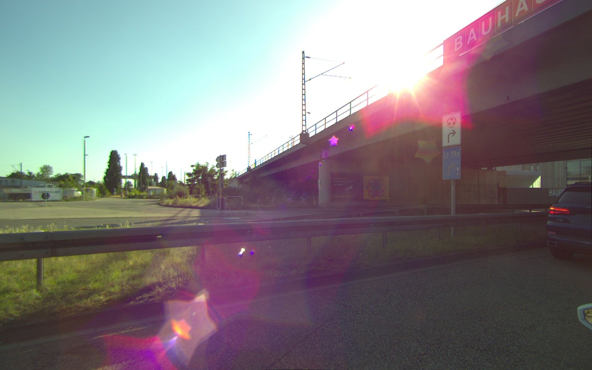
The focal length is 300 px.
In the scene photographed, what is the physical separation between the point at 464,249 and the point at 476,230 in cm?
313

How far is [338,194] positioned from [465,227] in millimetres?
21598

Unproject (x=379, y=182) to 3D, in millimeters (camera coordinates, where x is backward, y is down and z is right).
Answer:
(-33479, -542, 8919)

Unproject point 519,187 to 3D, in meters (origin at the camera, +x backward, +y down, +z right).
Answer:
(-45.54, -0.06, 33.18)

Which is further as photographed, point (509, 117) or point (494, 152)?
point (494, 152)

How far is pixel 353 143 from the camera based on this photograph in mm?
25311

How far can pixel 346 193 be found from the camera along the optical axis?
3161 cm

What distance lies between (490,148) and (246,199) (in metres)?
21.9

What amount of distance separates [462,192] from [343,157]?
18.4 m

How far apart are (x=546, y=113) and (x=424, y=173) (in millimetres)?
22308

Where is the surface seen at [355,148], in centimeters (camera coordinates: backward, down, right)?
(-2660, -327, 502)

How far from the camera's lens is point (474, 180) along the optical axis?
40.5m

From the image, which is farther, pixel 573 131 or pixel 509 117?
pixel 573 131

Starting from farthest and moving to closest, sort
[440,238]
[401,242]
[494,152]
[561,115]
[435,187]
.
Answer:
[435,187] → [494,152] → [561,115] → [440,238] → [401,242]

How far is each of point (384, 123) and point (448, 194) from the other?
22.1m

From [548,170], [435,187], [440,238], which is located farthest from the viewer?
[548,170]

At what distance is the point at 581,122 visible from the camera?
16115mm

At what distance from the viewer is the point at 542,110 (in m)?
13.7

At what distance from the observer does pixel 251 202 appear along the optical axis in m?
29.2

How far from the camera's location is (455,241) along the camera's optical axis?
7583 mm

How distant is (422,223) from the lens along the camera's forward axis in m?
7.04

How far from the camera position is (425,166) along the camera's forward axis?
3645 centimetres

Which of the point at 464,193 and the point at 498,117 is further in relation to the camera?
the point at 464,193
